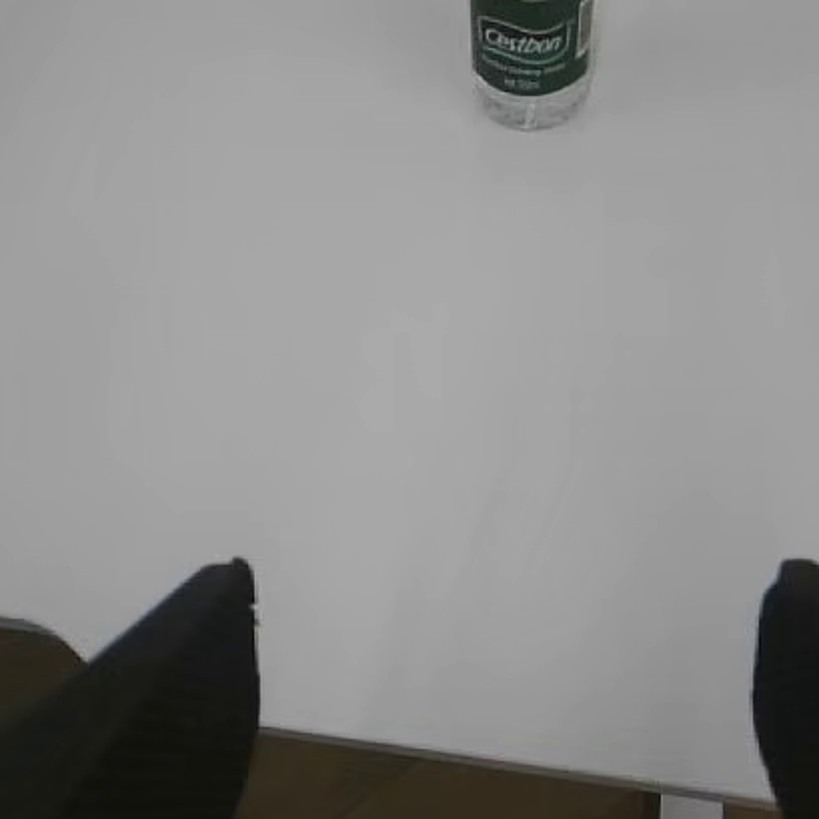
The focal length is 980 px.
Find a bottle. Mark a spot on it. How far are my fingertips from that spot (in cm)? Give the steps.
Where the fingertips would meet: at (499, 596), depth ≈ 12.1 cm
Bottle: at (529, 37), depth ≈ 43.5 cm
Forward = object depth - fingertip depth = 43.5 - 12.1 = 31.4 cm
Right of the fingertips ≈ 1.0 cm
Down from the fingertips ≈ -18.1 cm
Total distance = sqrt(forward^2 + right^2 + down^2) = sqrt(31.4^2 + 1.0^2 + (-18.1)^2) = 36.3 cm
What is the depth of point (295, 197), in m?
0.47
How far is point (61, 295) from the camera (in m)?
0.44
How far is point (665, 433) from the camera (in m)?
0.40
